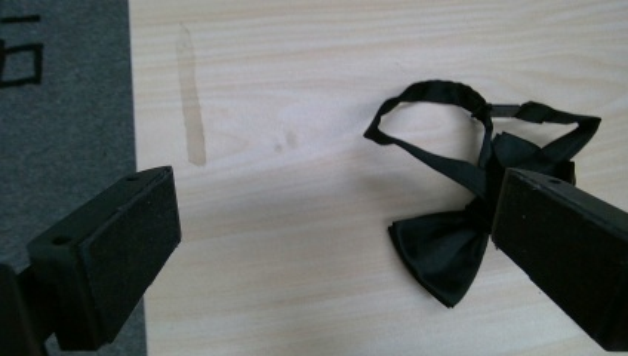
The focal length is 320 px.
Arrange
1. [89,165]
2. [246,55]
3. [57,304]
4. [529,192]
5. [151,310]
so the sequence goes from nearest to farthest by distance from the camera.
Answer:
[57,304] < [529,192] < [151,310] < [246,55] < [89,165]

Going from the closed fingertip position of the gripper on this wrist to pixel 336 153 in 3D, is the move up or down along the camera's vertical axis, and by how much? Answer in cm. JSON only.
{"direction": "up", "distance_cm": 2.0}

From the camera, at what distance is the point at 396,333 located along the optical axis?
0.529 ft

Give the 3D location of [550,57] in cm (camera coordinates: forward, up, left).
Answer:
(20.6, 7.8, -15.4)

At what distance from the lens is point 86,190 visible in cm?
77.7

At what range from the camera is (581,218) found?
0.066 metres

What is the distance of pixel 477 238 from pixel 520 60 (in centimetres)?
12.2

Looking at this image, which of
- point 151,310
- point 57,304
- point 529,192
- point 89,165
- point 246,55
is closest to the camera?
point 57,304

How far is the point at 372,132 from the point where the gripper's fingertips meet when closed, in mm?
57

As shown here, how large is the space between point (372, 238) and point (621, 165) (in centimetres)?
16.0

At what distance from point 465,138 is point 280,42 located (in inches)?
4.90

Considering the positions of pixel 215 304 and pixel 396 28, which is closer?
pixel 215 304

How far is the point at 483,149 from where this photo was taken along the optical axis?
6.95 inches

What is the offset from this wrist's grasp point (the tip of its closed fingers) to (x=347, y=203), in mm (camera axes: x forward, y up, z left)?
(62, -8, -8)

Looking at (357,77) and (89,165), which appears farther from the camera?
(89,165)

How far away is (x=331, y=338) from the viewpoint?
15.8 centimetres

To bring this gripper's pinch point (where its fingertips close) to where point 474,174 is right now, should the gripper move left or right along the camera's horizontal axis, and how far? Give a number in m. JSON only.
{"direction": "right", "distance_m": 0.063}

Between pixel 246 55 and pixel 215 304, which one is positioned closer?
pixel 215 304

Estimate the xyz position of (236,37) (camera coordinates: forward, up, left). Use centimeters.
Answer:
(19.2, 8.4, 4.6)

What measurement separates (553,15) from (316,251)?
0.729ft

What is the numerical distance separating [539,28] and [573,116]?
0.223 feet

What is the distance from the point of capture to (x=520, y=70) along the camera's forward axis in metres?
0.202

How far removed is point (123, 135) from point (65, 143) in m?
0.143

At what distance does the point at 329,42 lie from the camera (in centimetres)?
19.6

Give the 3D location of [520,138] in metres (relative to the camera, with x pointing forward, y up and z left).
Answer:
(0.178, 0.022, -0.117)

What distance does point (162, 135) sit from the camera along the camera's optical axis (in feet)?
0.573

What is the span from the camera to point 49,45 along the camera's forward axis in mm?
856
